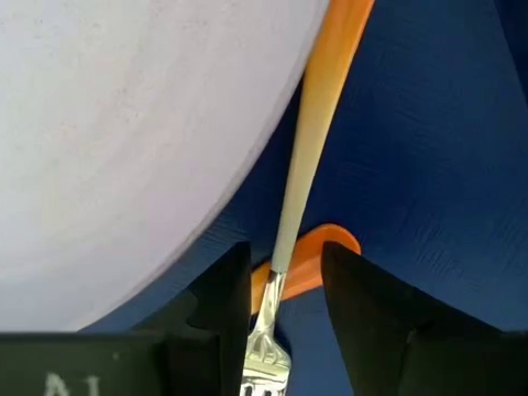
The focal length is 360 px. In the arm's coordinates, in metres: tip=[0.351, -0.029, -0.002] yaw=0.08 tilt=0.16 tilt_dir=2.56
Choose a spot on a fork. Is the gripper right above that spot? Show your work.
Fork: pixel (268, 362)
Going straight down, the gripper lands at: (288, 263)
Offset right in the image: about -0.006 m
Offset up in the image: about -0.039 m
Image right, in the arm's axes = (cos(yaw), sin(yaw)) = (cos(0.08), sin(0.08)) = (0.997, 0.080)
Image up, in the arm's axes = (-sin(yaw), cos(yaw)) = (-0.080, 0.997)
Move = offset right * image right + offset up * image up = -0.006 * (0.997, 0.080) + (-0.039) * (-0.080, 0.997) = (-0.003, -0.039) m
Target = tip + move = (0.351, -0.029) + (-0.003, -0.039) = (0.348, -0.068) m
Distance to move = sqrt((-0.003)^2 + (-0.039)^2) = 0.039 m
Lined up (within 0.02 m)? 0.039 >= 0.02, so no
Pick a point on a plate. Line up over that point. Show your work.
Plate: pixel (92, 108)
Going straight down, the gripper lands at: (288, 263)
Offset right in the image: about -0.053 m
Offset up in the image: about 0.046 m
Image right, in the arm's axes = (cos(yaw), sin(yaw)) = (cos(0.08), sin(0.08)) = (0.997, 0.080)
Image up, in the arm's axes = (-sin(yaw), cos(yaw)) = (-0.080, 0.997)
Move = offset right * image right + offset up * image up = -0.053 * (0.997, 0.080) + 0.046 * (-0.080, 0.997) = (-0.057, 0.042) m
Target = tip + move = (0.351, -0.029) + (-0.057, 0.042) = (0.294, 0.013) m
Distance to move = sqrt((-0.057)^2 + 0.042^2) = 0.071 m
Lined up before the move (within 0.02 m)? 0.071 >= 0.02, so no
